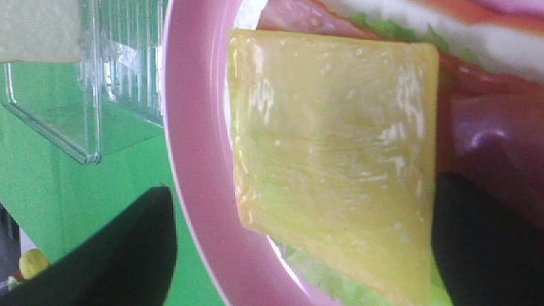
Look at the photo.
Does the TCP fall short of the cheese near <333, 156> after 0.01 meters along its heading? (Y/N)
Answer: Y.
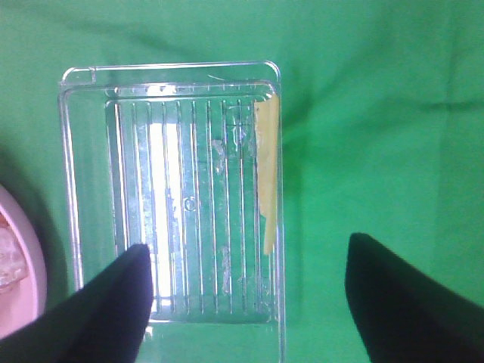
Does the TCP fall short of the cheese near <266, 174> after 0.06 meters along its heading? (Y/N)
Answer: Y.
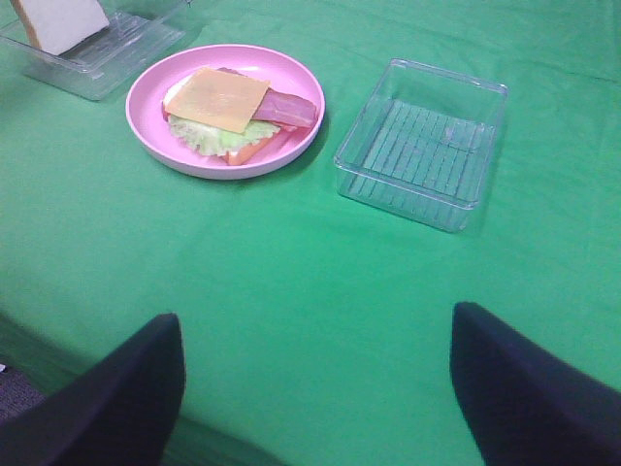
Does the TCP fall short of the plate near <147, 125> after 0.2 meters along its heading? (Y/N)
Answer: Y.
